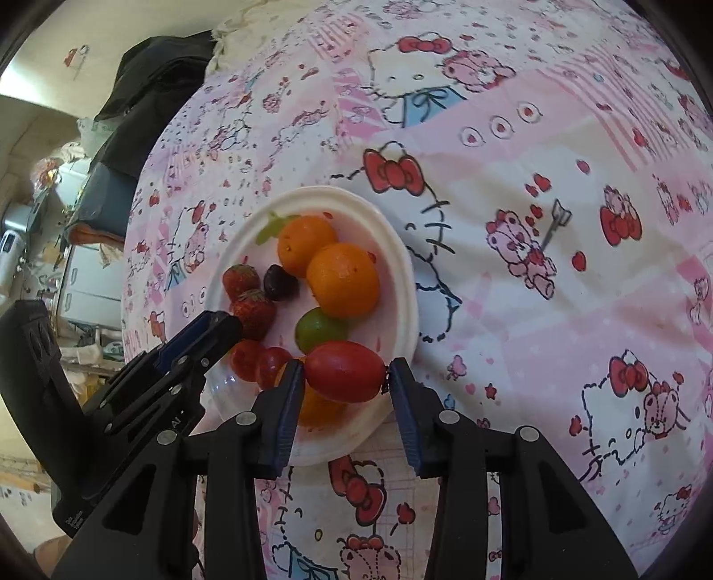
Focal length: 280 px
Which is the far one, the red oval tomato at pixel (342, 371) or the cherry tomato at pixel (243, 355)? the cherry tomato
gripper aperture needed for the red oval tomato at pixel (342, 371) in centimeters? 3.5 cm
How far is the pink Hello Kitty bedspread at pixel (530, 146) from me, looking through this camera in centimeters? 11.0 cm
